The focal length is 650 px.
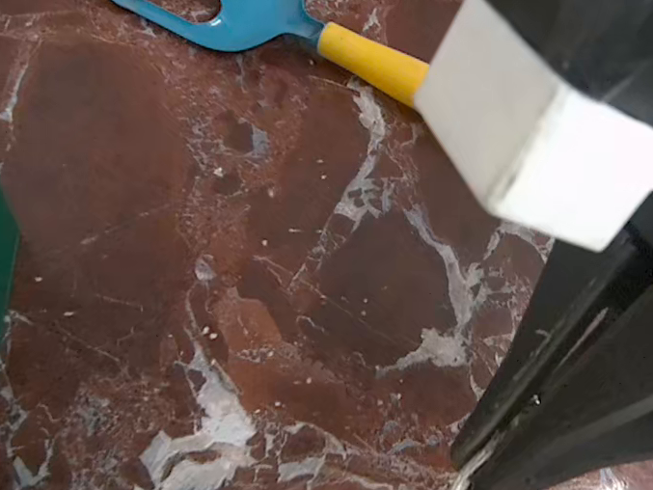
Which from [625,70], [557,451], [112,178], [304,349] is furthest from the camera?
[112,178]

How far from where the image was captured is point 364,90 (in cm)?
36.0

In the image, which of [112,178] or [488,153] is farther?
[112,178]

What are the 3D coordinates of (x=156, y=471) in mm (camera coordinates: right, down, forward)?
(-57, 76, 258)

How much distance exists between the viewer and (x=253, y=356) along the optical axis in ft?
0.92

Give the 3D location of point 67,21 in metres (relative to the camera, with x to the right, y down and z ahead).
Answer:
(-0.121, -0.103, 0.360)

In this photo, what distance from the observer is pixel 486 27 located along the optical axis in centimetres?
8.9

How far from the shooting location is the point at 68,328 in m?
0.28

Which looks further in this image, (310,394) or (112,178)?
(112,178)

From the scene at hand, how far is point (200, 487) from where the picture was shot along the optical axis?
256mm

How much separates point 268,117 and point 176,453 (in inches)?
6.22

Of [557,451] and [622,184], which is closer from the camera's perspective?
[622,184]

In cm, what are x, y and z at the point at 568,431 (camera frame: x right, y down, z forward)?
(5.8, 4.2, 14.7)

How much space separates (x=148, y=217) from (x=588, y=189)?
0.25m

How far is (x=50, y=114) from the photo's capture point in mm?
331

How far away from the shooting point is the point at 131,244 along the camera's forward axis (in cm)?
30.2

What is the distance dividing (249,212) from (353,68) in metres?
0.10

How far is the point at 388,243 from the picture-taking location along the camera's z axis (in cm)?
31.3

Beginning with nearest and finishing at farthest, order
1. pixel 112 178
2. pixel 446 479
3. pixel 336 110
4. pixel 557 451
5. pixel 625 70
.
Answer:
pixel 625 70
pixel 557 451
pixel 446 479
pixel 112 178
pixel 336 110

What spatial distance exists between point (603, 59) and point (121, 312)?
9.65 inches

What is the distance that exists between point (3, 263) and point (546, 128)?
0.25 meters

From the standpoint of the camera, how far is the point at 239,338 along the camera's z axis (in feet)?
0.93

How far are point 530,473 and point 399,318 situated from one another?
0.14 metres
